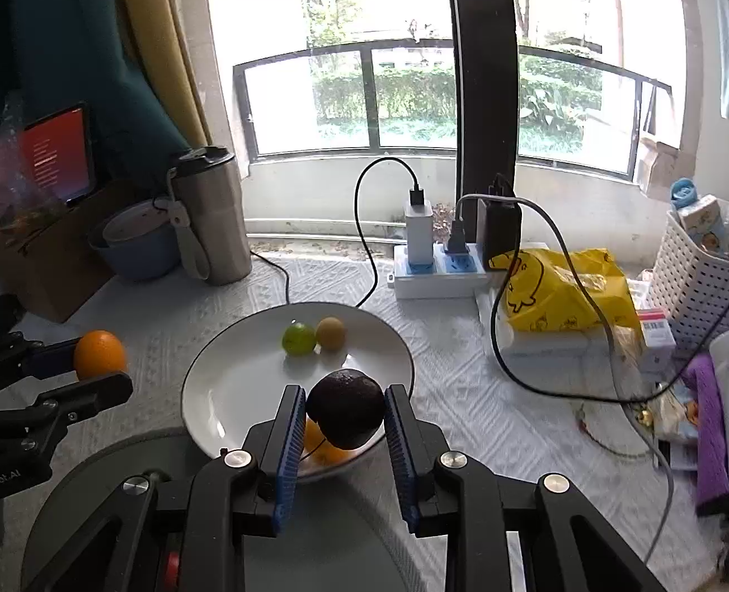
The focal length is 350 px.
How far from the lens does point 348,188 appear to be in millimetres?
1865

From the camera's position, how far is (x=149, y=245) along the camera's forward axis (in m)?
0.377

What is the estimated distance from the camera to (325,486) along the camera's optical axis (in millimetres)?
198

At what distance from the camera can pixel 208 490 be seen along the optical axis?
6.3 centimetres

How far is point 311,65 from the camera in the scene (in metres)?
1.517

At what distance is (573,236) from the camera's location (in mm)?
1636

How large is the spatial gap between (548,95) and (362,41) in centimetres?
98.8

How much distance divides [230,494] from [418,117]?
1868 millimetres

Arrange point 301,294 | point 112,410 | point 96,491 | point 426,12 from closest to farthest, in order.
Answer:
point 96,491, point 112,410, point 301,294, point 426,12

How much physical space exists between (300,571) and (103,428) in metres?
0.220

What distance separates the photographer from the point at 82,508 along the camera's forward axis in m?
0.161

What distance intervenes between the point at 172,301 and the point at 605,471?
18.66 inches

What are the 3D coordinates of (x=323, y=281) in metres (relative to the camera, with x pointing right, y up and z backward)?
(-0.047, 0.017, -0.397)

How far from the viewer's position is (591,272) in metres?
0.268

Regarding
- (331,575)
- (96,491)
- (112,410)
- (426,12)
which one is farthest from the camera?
(426,12)

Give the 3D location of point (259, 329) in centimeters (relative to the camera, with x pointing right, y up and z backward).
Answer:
(-9.5, -3.1, -30.2)

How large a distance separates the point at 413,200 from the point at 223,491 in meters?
0.330

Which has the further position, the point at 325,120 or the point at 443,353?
the point at 325,120

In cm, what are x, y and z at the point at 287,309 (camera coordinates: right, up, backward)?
(-7.1, -1.3, -31.3)

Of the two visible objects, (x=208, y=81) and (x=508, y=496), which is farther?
(x=208, y=81)

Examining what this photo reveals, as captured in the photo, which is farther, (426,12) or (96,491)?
(426,12)

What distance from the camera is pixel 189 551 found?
4.5 cm

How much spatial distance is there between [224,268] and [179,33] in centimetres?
32.3
